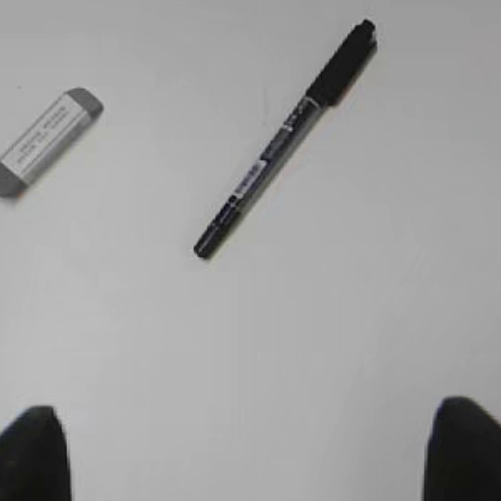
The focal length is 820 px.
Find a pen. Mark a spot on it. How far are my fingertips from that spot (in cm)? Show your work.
Where the fingertips would meet: pixel (253, 468), depth ≈ 12.1 cm
Pen: pixel (329, 86), depth ≈ 38.4 cm
Ahead = object depth - fingertip depth = 38.4 - 12.1 = 26.3 cm
Right of the fingertips ≈ 3.3 cm
Down from the fingertips ≈ -12.4 cm
Straight-line distance = √(ahead² + right² + down²) = √(26.3² + 3.3² + (-12.4)²) = 29.3 cm
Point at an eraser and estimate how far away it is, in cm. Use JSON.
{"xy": [14, 172], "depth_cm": 37.4}
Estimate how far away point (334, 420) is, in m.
0.364
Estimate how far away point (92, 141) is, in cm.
38.7
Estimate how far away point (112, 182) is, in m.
0.384
